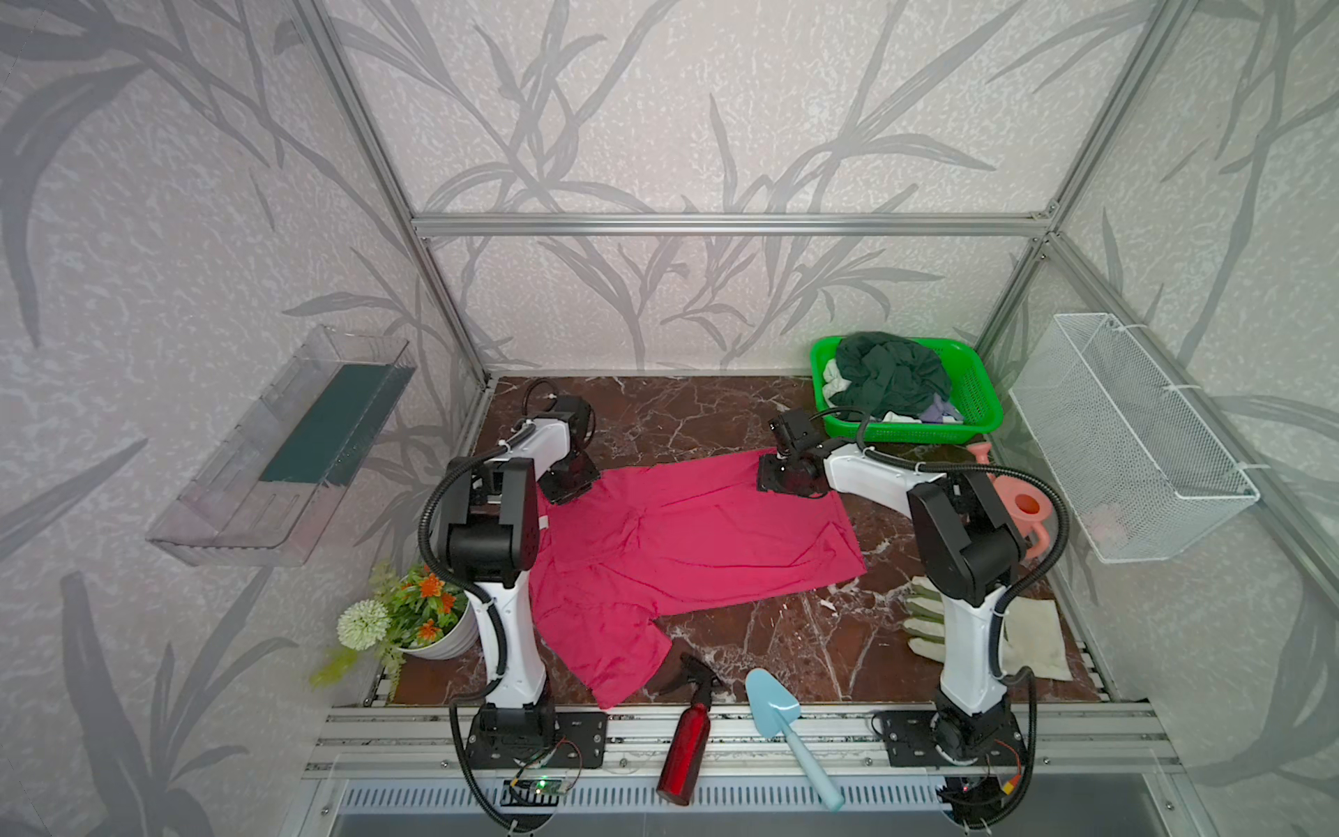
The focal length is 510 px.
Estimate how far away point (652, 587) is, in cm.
89.0
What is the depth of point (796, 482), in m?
0.855
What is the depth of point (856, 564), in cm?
93.4
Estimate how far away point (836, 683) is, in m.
0.804
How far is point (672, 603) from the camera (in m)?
0.880
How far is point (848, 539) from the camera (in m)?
0.954
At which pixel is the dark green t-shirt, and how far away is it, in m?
(887, 372), 1.065 m
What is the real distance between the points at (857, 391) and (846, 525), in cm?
30.2
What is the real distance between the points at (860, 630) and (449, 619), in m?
0.644
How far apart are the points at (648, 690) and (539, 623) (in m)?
0.212
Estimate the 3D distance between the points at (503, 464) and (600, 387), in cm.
64.8
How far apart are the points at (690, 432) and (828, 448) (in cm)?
44.3
